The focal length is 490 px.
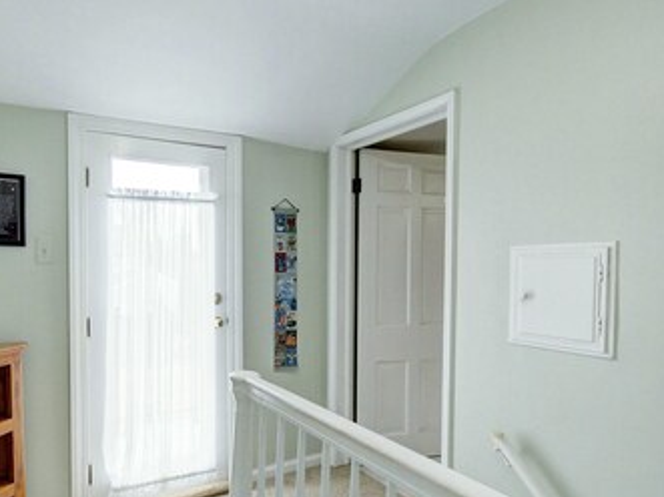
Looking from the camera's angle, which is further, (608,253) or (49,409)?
(49,409)

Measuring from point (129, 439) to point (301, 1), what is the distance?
6.81ft

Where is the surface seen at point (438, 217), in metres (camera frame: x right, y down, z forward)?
(0.59, -0.17, 3.10)

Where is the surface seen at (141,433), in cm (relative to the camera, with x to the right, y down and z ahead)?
(-96, 93, 227)

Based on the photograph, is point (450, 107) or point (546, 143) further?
point (450, 107)

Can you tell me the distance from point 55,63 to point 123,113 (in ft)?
1.32

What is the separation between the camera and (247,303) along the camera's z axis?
8.68 ft

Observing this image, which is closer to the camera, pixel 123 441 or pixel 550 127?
pixel 550 127

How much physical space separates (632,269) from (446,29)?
1.21 meters

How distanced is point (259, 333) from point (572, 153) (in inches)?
65.8

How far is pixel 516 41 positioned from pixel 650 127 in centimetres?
60

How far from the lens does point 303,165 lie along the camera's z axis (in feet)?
9.52

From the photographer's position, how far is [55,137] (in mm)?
2112

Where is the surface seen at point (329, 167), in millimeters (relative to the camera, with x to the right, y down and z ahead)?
(-46, -455, 2929)

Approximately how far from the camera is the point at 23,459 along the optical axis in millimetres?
1869

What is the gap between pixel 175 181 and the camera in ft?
8.03

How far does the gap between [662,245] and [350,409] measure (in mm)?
1745

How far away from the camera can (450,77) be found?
2.24 metres

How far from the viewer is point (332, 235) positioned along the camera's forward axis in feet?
9.41

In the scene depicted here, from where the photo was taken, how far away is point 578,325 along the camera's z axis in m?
1.73

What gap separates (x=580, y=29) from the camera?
5.91 feet
